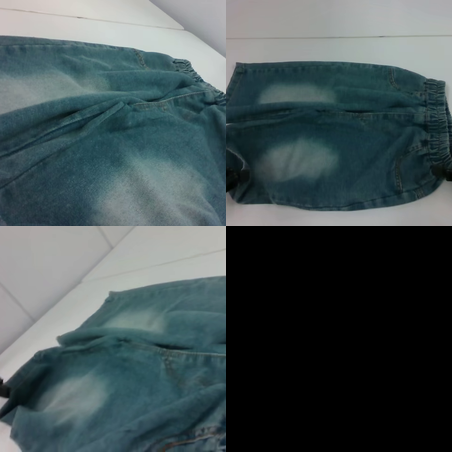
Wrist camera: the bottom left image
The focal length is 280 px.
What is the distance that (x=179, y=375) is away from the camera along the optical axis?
32.3 cm

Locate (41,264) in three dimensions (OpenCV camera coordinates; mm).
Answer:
(-230, -239, 920)

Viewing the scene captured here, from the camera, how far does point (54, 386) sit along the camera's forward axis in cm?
48.9

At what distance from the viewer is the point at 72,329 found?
25.86 inches

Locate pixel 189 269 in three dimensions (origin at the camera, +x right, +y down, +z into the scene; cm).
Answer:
(14.4, -12.9, 53.4)

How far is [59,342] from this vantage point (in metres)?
0.60

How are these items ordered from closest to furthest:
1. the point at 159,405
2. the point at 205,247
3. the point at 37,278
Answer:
the point at 159,405 → the point at 205,247 → the point at 37,278

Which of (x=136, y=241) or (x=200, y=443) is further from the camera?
(x=136, y=241)

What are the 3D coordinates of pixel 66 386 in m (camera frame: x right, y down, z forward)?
(-0.074, 0.077, 0.461)

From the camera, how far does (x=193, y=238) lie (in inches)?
25.70

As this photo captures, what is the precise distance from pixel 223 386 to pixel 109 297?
0.41 meters

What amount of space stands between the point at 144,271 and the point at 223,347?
40.8 cm

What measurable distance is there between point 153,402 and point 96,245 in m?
0.81

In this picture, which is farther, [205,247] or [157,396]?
[205,247]

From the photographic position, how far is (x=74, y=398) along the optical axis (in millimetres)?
419

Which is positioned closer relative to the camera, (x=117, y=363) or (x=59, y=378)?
(x=117, y=363)

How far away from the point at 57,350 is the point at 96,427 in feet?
0.84

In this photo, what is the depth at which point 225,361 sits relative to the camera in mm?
292

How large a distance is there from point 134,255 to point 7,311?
1.383ft

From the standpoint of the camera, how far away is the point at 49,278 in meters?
0.94

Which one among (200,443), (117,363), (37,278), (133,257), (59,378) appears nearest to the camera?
(200,443)

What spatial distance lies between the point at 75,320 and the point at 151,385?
15.82 inches

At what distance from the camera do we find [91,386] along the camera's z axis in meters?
0.42
